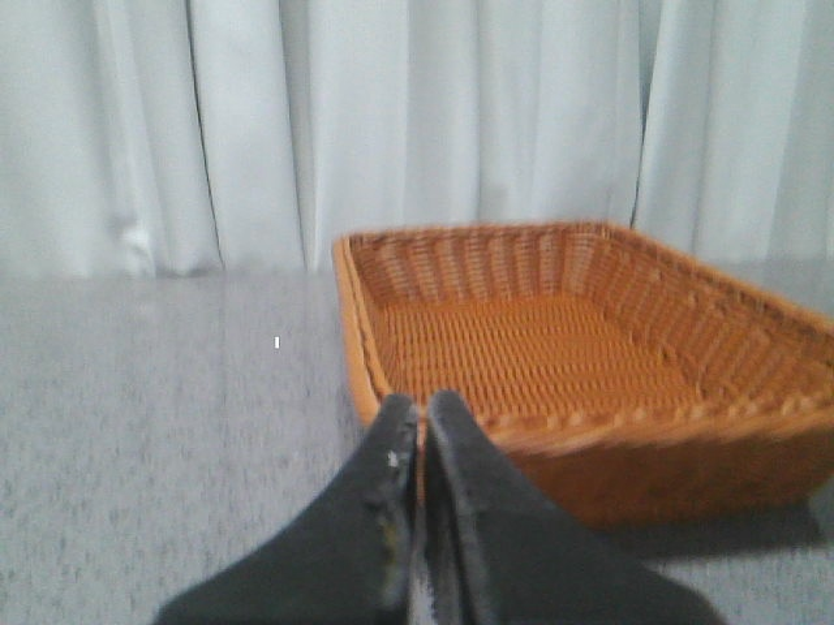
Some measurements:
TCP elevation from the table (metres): 0.112
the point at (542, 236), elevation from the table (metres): 0.062
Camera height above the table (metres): 0.178
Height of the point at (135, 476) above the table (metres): 0.000
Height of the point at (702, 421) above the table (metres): 0.066
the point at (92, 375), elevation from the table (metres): 0.000
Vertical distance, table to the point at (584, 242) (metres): 0.057
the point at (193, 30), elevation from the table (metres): 0.228
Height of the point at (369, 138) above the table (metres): 0.134
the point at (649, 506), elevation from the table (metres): 0.018
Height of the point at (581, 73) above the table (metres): 0.195
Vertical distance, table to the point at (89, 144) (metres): 0.127
